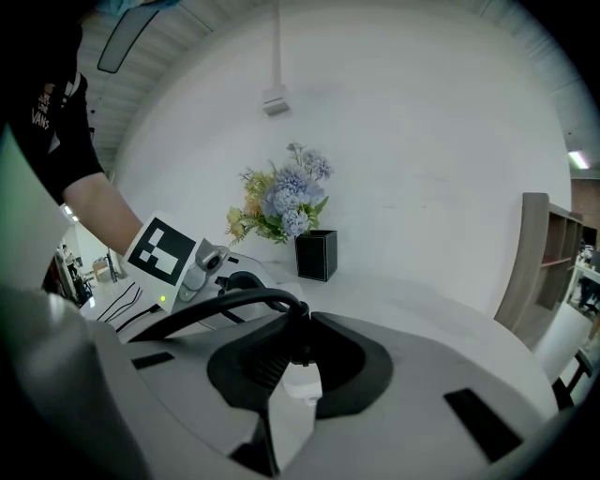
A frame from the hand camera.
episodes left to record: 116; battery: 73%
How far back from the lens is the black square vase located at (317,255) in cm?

35.1 cm

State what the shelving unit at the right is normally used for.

Storing or displaying things

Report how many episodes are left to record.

116 episodes

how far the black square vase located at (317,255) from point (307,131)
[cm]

39.0 cm

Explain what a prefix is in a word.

A prefix is a group of letters added to the start of a word to change its meaning.

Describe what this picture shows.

A fisheye view over a gripper shows a white table with a flower arrangement in a dark pot against a white wall, while a person's arm on the left reaches toward a device with a black-and-white marker.

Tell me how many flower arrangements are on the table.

There is one flower arrangement on the table.

